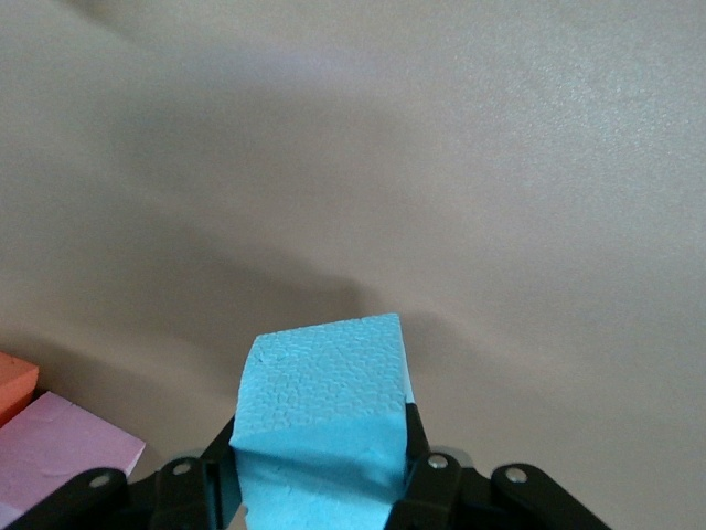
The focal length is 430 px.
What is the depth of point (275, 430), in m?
0.116
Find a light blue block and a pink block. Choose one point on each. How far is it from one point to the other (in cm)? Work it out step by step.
Light blue block: at (320, 438), depth ≈ 11.6 cm
Pink block: at (55, 441), depth ≈ 22.2 cm
Difference in the image plane ≈ 15.5 cm
Depth difference = 22.2 − 11.6 = 10.6 cm
Total distance = √(difference in the image plane² + depth difference²) = √(15.5² + 10.6²) = 18.8 cm
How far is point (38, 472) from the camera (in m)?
0.207
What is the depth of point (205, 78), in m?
0.174
